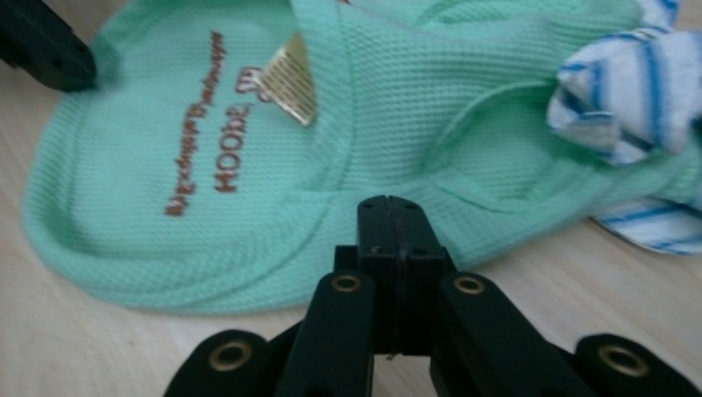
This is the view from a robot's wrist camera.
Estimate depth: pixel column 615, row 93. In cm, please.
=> 11 centimeters
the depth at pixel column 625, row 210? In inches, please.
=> 5 inches
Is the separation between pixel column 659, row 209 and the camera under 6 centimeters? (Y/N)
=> N
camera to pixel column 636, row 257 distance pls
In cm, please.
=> 12 centimeters
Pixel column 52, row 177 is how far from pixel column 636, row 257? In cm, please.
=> 22 centimeters
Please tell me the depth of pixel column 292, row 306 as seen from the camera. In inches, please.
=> 4 inches
